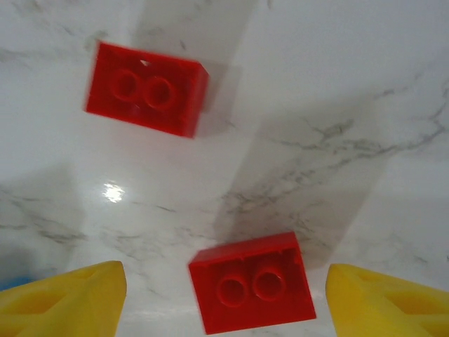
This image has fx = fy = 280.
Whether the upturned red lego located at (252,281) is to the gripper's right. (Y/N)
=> Y.
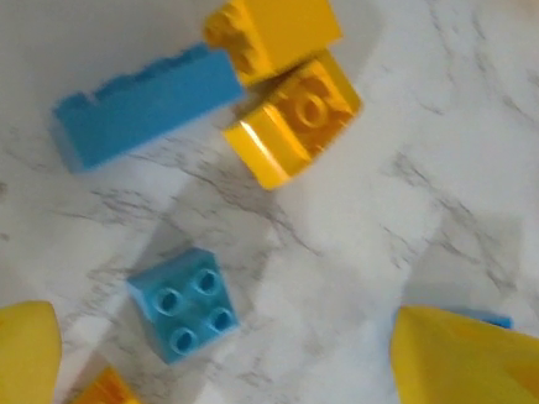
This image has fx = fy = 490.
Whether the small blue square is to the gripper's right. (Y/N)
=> N.
